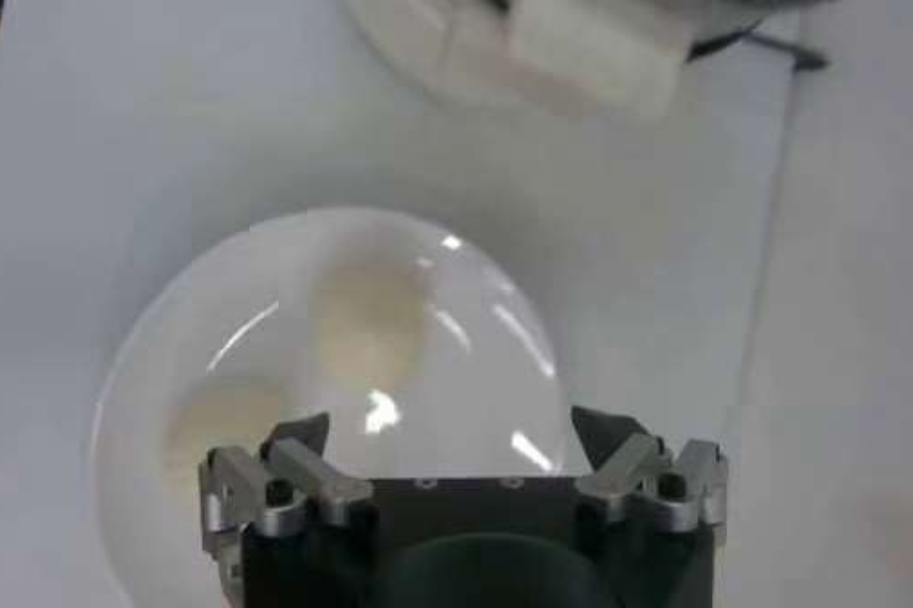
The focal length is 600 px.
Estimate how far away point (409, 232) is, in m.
0.40
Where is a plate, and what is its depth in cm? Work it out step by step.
Position in the image: (136, 413)
Endpoints: (95, 467), (531, 306)
Span in the image = √((531 − 95)² + (467 − 306)²) = 465 px
Physical span ≈ 29.6 cm
Depth = focal length × physical span ÷ span in the image = 600 × 29.6 ÷ 465 = 38.2 cm
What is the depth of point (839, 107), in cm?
49.5
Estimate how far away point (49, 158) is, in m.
0.35
